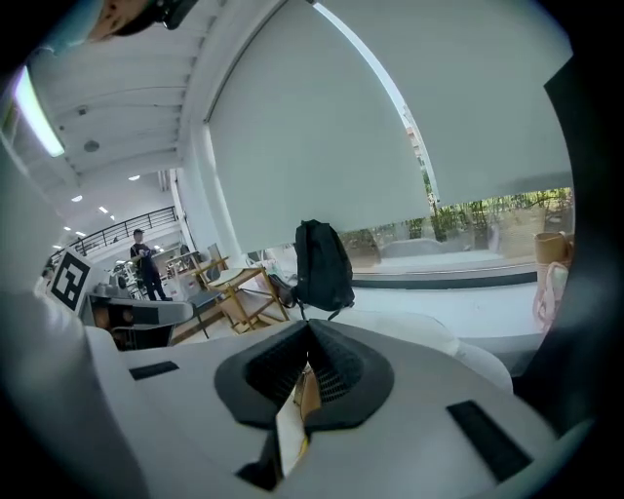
The camera is separated from point (189, 171) by 155 cm.
Depth-wise, of point (366, 206) and point (386, 148), the nearer is point (386, 148).
Of point (236, 120) and point (222, 268), the lower depth value goes to point (236, 120).
